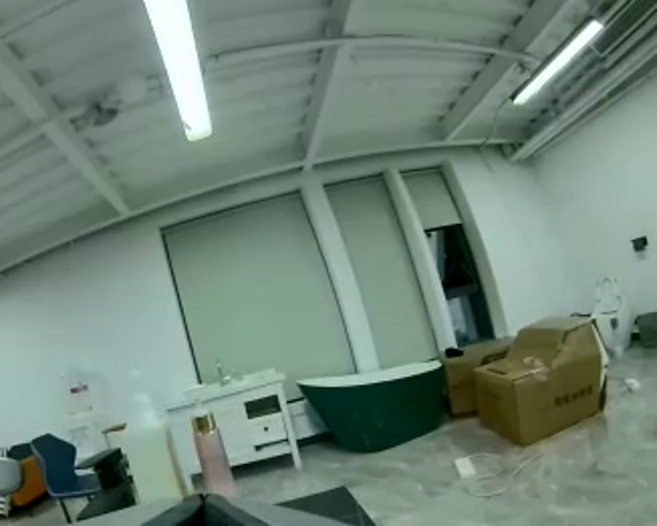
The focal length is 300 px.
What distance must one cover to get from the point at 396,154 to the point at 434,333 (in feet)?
6.938

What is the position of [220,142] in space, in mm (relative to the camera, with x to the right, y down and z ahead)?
(-923, -1171, 2774)

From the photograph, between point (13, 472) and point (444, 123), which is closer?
point (13, 472)

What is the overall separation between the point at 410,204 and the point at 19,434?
513.7cm

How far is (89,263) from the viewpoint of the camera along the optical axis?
2593 millimetres

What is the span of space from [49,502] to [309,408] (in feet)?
9.022

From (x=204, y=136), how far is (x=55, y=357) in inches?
103.51

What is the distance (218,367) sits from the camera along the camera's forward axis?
2.671 meters

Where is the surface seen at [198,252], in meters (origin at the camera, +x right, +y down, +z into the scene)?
(-1.334, -0.152, 3.063)

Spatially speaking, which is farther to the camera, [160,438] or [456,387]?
[456,387]

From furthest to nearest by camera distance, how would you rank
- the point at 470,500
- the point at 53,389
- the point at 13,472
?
the point at 53,389, the point at 470,500, the point at 13,472

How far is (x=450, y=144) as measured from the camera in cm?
400.3

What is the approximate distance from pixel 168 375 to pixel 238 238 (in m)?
1.635

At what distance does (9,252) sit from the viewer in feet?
7.185

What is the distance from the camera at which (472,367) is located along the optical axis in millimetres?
2491

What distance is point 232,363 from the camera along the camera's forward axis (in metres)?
2.793

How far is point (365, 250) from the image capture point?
11.687 ft

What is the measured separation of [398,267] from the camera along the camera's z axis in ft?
11.843

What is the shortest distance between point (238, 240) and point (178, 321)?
108.7 cm

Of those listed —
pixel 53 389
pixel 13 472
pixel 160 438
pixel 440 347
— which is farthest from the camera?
pixel 440 347

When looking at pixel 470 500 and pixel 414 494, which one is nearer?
pixel 470 500

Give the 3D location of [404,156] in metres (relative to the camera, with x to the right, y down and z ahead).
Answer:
(0.942, -1.289, 3.974)

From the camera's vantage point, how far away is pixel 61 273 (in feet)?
8.054
